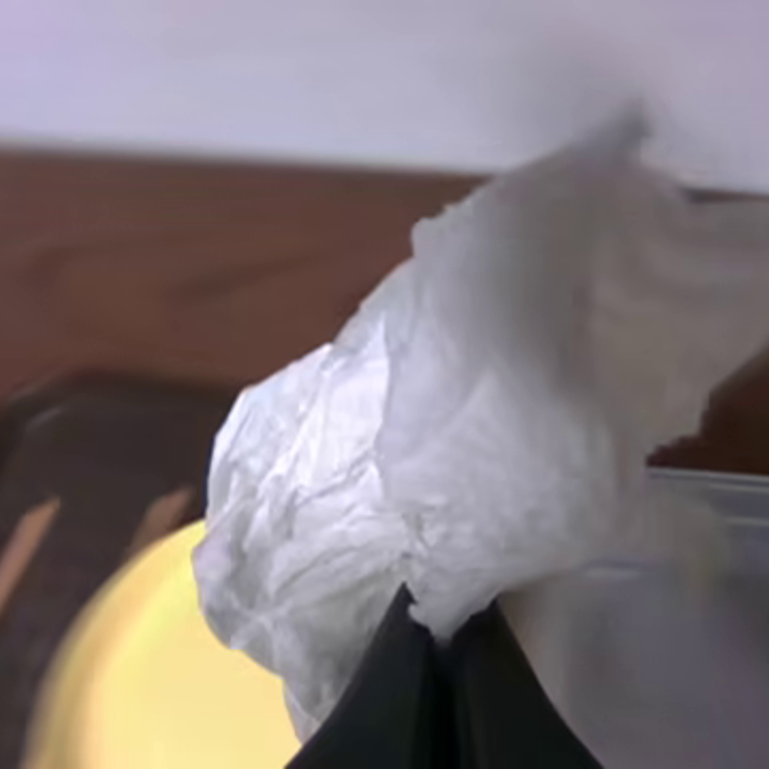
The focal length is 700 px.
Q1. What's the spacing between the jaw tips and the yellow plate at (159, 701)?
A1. 27 cm.

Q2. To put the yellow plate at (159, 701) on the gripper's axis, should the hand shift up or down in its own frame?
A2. Down.

